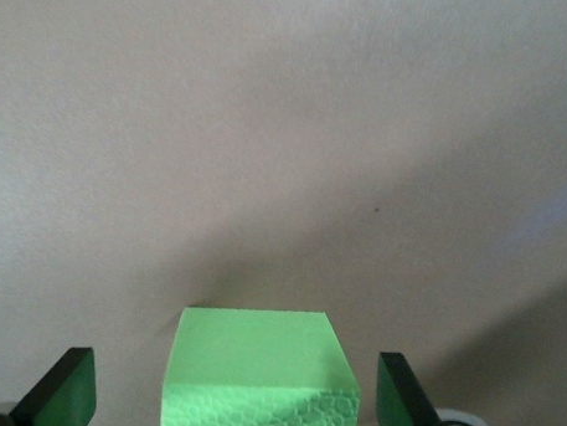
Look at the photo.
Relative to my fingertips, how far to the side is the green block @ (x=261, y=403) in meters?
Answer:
0.009 meters right
